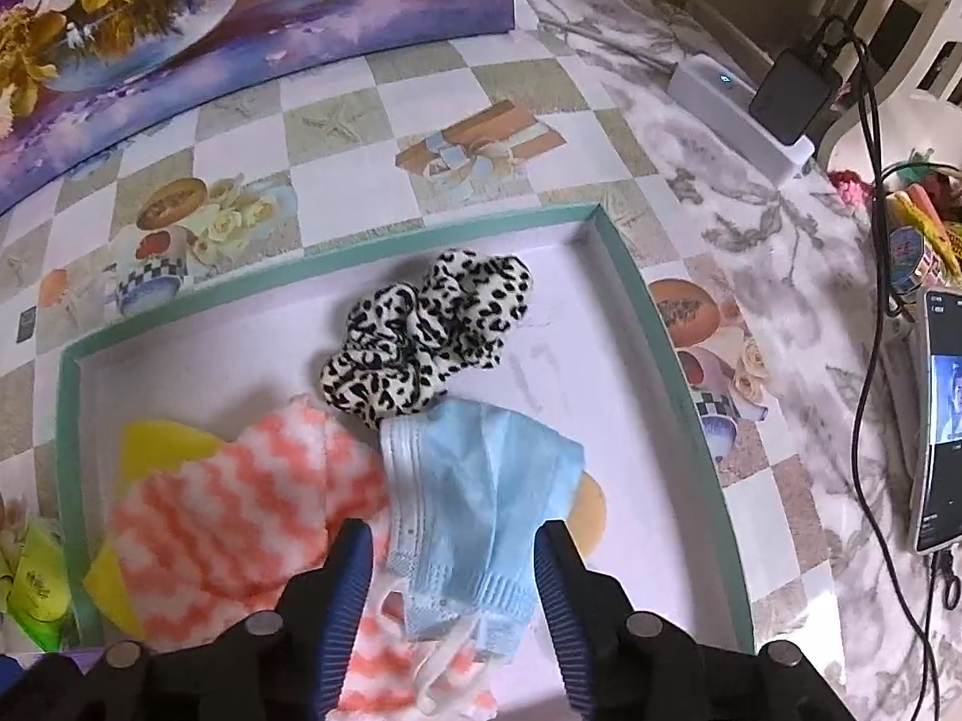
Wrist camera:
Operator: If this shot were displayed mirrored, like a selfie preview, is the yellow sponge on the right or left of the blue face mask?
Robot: Right.
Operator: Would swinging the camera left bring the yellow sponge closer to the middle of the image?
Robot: Yes.
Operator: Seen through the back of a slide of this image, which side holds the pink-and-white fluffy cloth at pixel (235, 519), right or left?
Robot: Right.
